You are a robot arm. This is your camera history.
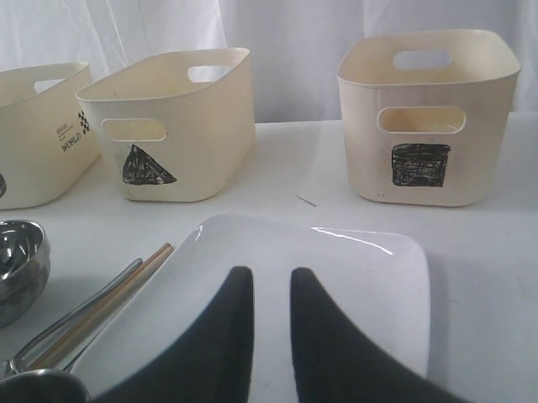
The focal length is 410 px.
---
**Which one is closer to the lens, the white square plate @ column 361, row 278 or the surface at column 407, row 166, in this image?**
The white square plate @ column 361, row 278

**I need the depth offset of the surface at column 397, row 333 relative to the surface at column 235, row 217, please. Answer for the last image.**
-138 mm

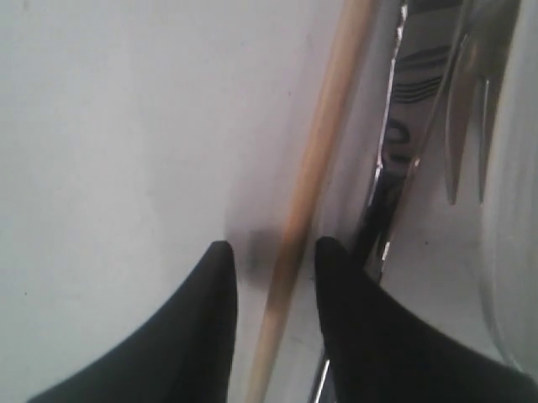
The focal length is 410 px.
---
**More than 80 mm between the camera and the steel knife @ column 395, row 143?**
Yes

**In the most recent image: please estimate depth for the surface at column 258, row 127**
118 mm

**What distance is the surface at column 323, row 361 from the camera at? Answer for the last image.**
98 mm

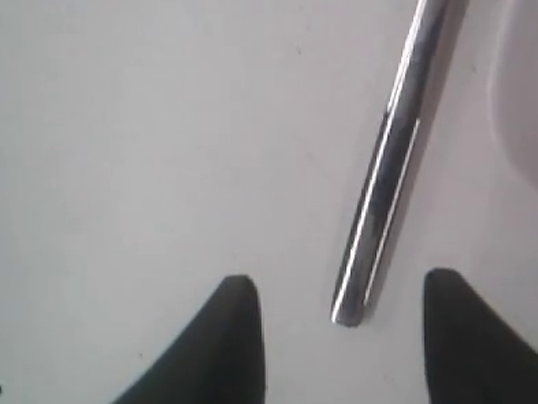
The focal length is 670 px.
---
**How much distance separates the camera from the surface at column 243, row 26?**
193 mm

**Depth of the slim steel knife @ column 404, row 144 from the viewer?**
179 mm

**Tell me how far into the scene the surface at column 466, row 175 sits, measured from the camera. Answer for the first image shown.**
447 mm

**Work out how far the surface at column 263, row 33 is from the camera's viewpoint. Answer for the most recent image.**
192 mm

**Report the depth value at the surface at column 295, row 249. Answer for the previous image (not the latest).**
126 mm

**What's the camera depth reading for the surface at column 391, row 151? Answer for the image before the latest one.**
116 mm

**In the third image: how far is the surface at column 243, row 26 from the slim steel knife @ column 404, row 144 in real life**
58 mm

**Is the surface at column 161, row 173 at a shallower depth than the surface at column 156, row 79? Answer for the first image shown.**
Yes

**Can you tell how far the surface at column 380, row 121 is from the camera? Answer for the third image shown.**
182 mm

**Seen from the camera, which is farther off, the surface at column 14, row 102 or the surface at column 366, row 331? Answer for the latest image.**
The surface at column 14, row 102

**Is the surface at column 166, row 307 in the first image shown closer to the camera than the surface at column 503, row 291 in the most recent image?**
No

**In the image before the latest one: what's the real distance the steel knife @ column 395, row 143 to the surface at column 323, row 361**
60 mm

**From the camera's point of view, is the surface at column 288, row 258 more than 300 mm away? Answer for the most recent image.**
No

